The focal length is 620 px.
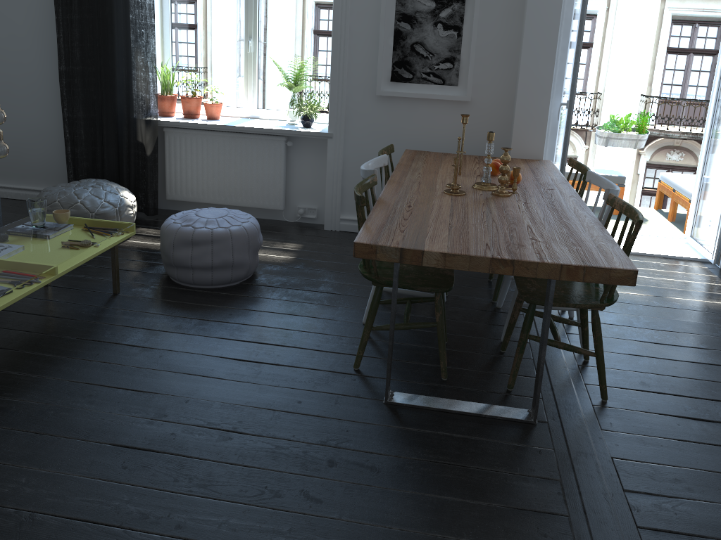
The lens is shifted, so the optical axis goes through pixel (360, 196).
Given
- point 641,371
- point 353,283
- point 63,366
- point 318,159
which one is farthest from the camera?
point 318,159

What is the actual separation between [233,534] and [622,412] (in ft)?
5.41

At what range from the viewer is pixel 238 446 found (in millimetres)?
2239

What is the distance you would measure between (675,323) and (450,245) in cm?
190

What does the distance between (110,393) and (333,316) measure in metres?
1.21

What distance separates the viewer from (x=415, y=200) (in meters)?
2.99

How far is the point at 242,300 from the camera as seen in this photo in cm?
349

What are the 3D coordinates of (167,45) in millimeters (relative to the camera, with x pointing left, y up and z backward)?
(1635, 1278, -5245)

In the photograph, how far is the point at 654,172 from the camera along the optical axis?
41.0ft

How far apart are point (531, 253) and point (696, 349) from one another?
1.51 metres

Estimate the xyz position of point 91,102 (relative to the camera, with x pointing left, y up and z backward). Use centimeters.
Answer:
(209, 73, -481)

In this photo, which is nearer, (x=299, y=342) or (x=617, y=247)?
(x=617, y=247)

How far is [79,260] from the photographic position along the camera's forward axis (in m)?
2.98

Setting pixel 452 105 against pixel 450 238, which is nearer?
pixel 450 238

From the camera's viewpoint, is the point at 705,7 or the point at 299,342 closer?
the point at 299,342

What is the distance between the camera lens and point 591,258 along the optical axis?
2.28 m

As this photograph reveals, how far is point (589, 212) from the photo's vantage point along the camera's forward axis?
2932 mm

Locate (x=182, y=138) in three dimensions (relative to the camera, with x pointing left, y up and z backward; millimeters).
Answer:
(1421, 457, -4935)

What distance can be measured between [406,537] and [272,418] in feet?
2.47

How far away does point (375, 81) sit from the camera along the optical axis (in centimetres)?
457

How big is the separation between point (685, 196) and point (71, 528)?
519 cm

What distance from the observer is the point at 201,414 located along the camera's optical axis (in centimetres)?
242

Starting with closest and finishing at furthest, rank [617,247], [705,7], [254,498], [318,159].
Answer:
[254,498]
[617,247]
[318,159]
[705,7]
